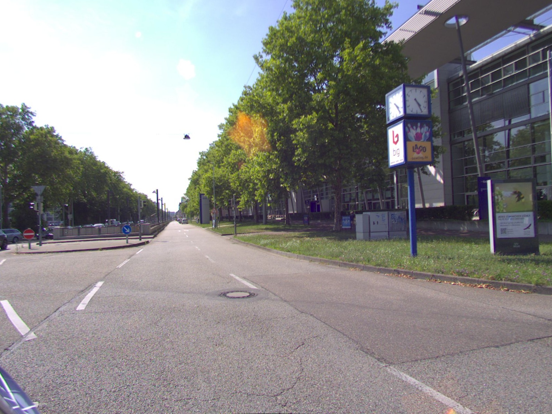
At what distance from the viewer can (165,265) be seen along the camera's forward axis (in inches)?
478

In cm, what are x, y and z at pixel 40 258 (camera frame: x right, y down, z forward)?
(-1156, 244, 1682)

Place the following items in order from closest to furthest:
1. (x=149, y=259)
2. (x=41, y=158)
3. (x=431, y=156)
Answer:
(x=431, y=156) → (x=149, y=259) → (x=41, y=158)

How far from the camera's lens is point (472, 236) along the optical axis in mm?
19225

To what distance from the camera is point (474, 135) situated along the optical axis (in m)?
30.2

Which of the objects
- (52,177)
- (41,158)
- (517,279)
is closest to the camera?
(517,279)

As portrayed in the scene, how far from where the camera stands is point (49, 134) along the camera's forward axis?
43.1 meters

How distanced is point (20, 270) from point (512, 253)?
16.0m

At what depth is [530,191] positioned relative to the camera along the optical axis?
36.1ft

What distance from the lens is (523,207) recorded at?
11.0 m

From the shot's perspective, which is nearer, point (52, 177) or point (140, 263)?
point (140, 263)

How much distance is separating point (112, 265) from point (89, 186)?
71184mm

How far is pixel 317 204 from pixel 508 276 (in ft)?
230

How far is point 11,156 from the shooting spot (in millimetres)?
42237

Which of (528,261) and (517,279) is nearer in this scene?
(517,279)

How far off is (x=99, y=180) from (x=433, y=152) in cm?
7939

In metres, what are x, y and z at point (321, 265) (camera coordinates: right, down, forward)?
(1.50, 1.87, 11.41)

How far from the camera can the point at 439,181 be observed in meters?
40.8

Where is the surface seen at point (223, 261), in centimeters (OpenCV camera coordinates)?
(-198, 202, 1308)

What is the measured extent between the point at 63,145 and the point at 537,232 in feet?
175

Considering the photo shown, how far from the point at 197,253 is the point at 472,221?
59.7 ft

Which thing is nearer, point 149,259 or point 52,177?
point 149,259

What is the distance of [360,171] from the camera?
21.4m
